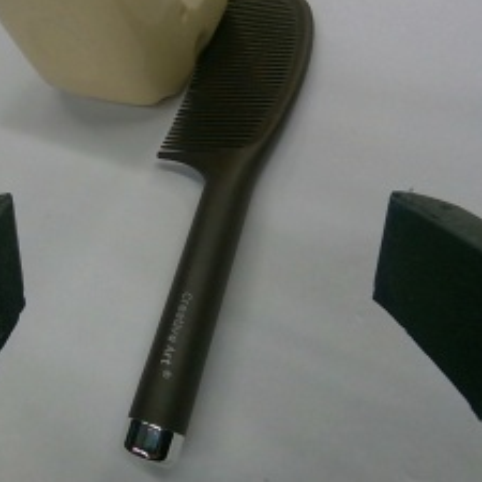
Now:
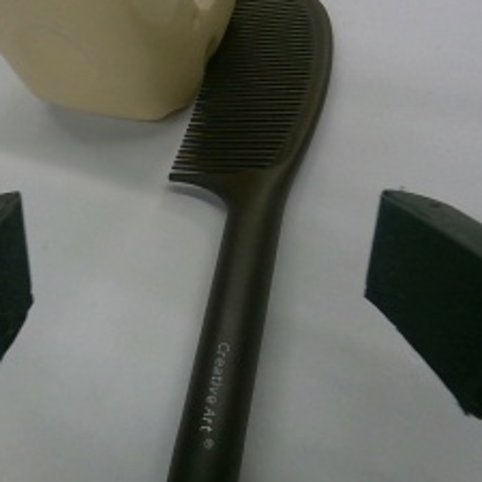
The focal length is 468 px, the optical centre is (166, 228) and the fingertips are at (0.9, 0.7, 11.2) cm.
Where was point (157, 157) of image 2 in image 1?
[149, 138]
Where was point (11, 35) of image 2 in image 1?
[23, 26]
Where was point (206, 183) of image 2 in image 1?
[189, 160]
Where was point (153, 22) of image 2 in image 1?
[142, 16]
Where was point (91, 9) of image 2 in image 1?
[87, 4]
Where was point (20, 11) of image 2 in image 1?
[29, 5]
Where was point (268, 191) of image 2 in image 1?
[241, 168]
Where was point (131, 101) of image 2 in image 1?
[127, 88]
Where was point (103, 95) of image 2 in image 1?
[103, 82]
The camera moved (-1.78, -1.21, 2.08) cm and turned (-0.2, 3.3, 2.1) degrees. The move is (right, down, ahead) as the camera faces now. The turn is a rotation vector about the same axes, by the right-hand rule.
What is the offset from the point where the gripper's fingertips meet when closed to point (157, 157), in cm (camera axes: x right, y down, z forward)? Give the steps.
Same point in image 1: (149, 138)
Lens distortion: small
With the camera's turn undone = (149, 138) rotated by (0.2, -3.3, -2.1) degrees = (119, 137)
Disparity in x = 119 - 157 = -38 px
Pixels from centre = 119 - 166 = -47 px
Depth = (focal length * move right - pixels from centre * move ahead) / disparity = (468 * (-1.78) - (-47) * 2.08) / (-38) = (-833.04 - (-97.76)) / (-38) = -735.28 / (-38) = 19.3 cm
Right of the camera = (x - centre x) * depth / focal length = (157 - 166) * 19.3 / 468 = -0.4 cm
Down from the camera = (y - centre y) * depth / focal length = (157 - 228) * 19.3 / 468 = -2.9 cm
Offset = (right, down, depth) - fingertips = (-0.4, -2.9, 19.3) - (0.9, 0.7, 11.2) = (-1.3, -3.6, 8.1) cm
Between the fingers? no
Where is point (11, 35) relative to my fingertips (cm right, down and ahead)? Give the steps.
Same point in image 1: (23, 26)
Lens distortion: small
With the camera's turn undone = (23, 26) rotated by (0.2, -3.3, -2.1) degrees = (-15, 26)
Disparity in x = -15 - 11 = -26 px
Pixels from centre = -15 - 166 = -181 px
Depth = (focal length * move right - pixels from centre * move ahead) / disparity = (468 * (-1.78) - (-181) * 2.08) / (-26) = (-833.04 - (-376.48)) / (-26) = -456.56 / (-26) = 17.6 cm
Right of the camera = (x - centre x) * depth / focal length = (11 - 166) * 17.6 / 468 = -5.8 cm
Down from the camera = (y - centre y) * depth / focal length = (35 - 228) * 17.6 / 468 = -7.3 cm
Offset = (right, down, depth) - fingertips = (-5.8, -7.3, 17.6) - (0.9, 0.7, 11.2) = (-6.7, -8.0, 6.4) cm
Between the fingers? no
